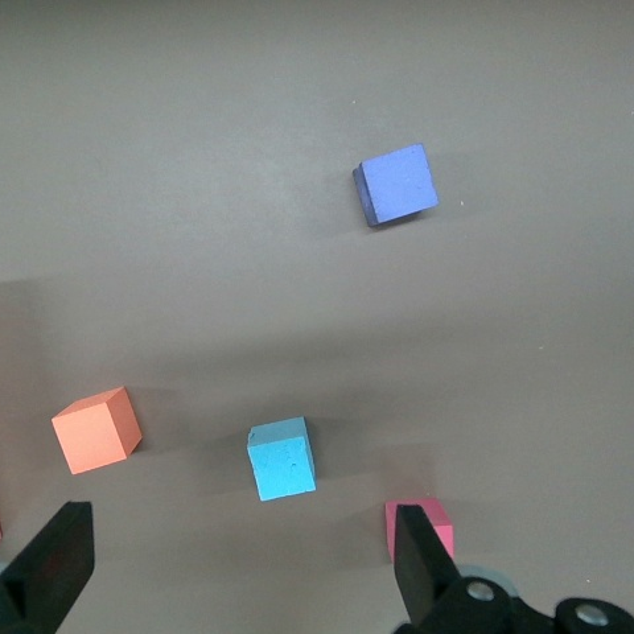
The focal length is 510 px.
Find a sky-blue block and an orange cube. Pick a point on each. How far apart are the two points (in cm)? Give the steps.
Sky-blue block: pixel (279, 445), depth ~ 50.3 cm
Orange cube: pixel (97, 429), depth ~ 50.7 cm
Offset across the image ~ 18.2 cm
Depth offset = 50.7 - 50.3 = 0.4 cm
Total distance = sqrt(offset across the image**2 + depth offset**2) = sqrt(18.2**2 + 0.4**2) = 18.2 cm
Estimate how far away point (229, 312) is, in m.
0.55
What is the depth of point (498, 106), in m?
0.52
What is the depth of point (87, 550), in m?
0.15
